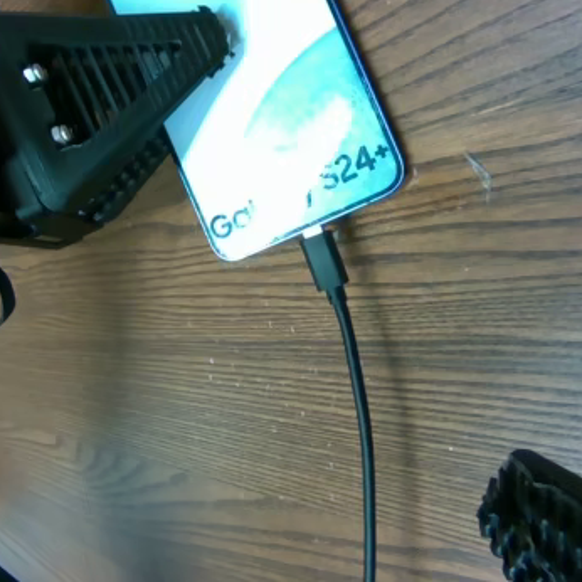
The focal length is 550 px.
To line the gripper up with the phone at (286, 152) in its own frame, it must move 1in up.
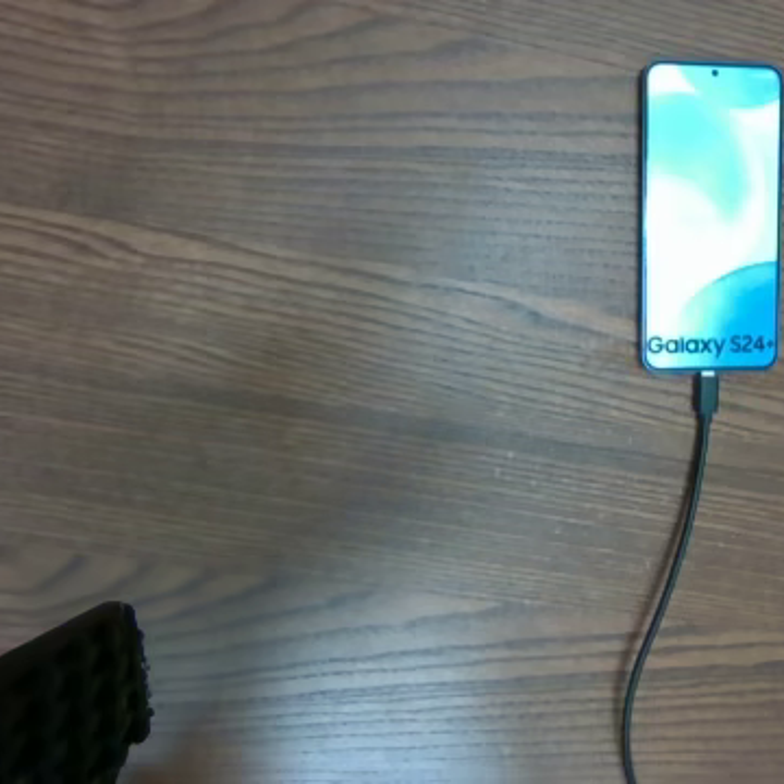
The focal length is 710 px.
To line the gripper up with the phone at (711, 101) in its own frame, it must move 2in up.
